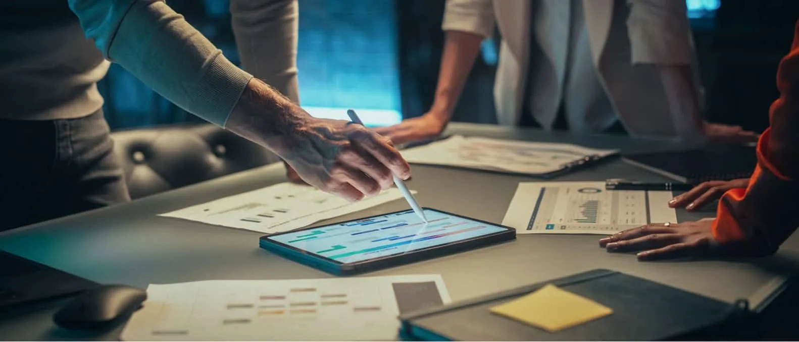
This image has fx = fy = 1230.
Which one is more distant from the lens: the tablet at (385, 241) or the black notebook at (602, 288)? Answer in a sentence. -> It's the tablet.
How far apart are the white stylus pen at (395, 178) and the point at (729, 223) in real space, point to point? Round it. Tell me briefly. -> Roughly 13 in.
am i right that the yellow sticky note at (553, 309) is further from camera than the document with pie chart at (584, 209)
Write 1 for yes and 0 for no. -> 0
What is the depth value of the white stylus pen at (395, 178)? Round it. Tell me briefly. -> Around 47 in.
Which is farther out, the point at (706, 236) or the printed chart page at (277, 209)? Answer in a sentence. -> It would be the printed chart page at (277, 209).
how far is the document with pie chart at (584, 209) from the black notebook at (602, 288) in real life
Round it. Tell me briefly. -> Around 12 in, point to point.
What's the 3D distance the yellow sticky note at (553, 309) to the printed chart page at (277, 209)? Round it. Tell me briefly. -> 18 in
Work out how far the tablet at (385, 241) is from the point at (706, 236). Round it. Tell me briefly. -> approx 11 in
